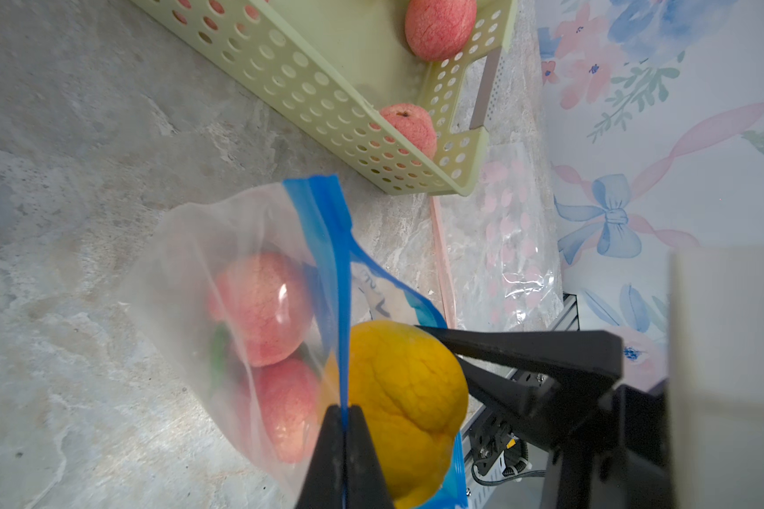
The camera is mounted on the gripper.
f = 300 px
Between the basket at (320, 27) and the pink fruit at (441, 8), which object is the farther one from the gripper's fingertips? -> the pink fruit
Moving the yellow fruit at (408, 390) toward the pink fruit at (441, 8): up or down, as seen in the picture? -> up
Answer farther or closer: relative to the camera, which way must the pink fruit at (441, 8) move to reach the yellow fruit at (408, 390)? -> closer
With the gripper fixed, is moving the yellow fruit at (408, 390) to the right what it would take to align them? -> nope
